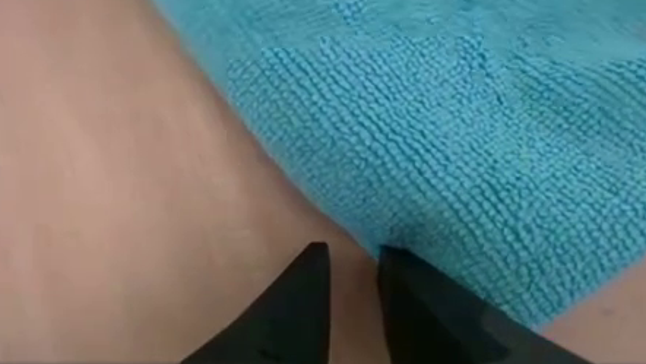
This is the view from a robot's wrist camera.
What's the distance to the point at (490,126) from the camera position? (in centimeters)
approx. 10.1 cm
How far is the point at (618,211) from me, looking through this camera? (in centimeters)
approx. 9.9 cm
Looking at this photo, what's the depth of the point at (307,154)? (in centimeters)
approx. 9.9 cm
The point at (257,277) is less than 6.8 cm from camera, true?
no
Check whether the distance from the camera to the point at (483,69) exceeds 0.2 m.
no
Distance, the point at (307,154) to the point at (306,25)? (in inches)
approx. 1.1 in
